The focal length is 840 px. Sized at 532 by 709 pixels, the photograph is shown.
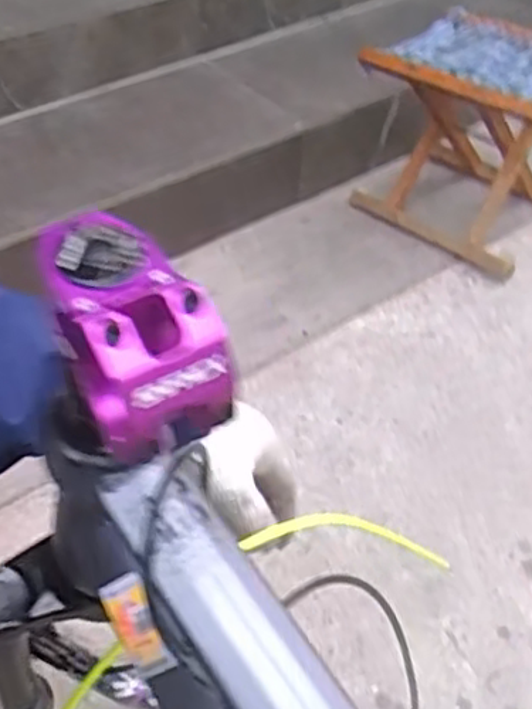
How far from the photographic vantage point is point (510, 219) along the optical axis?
138.6 centimetres

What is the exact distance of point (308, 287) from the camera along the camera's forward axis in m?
1.26

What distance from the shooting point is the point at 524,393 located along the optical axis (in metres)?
1.16

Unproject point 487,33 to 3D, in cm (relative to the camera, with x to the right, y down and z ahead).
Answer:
(34.2, -49.6, 128.0)

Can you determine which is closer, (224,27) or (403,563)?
(403,563)

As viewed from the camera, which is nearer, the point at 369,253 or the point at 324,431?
the point at 324,431

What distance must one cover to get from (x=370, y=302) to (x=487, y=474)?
0.995ft

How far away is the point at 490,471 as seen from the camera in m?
1.07

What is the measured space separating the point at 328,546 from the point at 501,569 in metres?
0.19

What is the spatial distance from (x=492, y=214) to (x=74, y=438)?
1.09 meters

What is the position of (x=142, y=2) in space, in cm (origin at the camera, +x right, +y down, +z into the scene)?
(-19.8, -56.7, 129.5)

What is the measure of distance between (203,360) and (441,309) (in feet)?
3.35

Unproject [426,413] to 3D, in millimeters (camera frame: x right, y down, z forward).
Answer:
(206, 73, 1125)

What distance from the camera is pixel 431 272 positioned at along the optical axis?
4.241ft

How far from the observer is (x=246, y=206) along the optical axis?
1.36m

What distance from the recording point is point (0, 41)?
3.979ft

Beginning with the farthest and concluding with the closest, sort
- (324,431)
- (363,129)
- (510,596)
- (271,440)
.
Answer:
1. (363,129)
2. (324,431)
3. (510,596)
4. (271,440)

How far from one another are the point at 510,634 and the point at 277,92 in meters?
0.88

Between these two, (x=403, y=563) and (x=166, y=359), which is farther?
(x=403, y=563)

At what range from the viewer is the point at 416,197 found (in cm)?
143.0

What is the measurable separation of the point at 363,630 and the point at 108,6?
3.205 feet

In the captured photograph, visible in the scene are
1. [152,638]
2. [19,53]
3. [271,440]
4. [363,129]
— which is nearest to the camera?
[152,638]

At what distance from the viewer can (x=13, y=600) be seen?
440 mm
